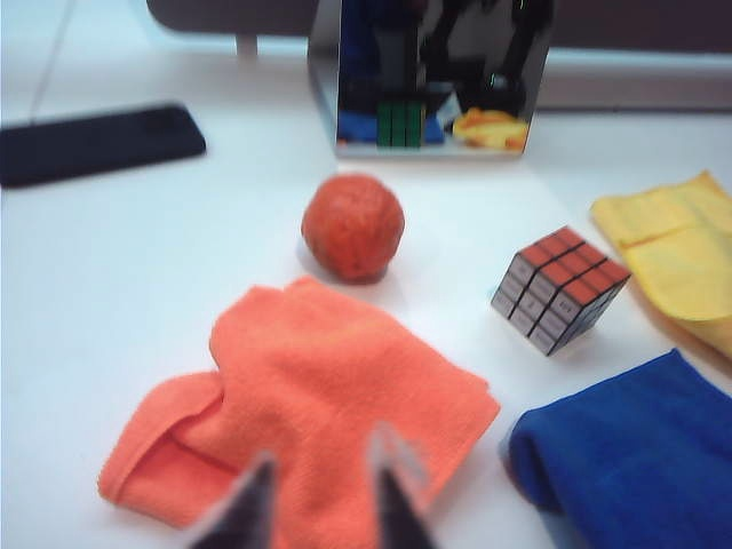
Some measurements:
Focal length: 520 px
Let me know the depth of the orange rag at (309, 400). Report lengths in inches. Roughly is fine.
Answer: 10 inches
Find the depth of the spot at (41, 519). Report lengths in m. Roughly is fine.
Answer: 0.25 meters
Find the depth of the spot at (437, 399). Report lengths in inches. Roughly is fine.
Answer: 11 inches
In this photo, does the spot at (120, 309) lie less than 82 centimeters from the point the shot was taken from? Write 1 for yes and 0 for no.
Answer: 1
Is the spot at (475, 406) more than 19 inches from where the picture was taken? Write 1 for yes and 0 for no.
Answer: 0
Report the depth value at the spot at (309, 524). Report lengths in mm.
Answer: 244 millimeters
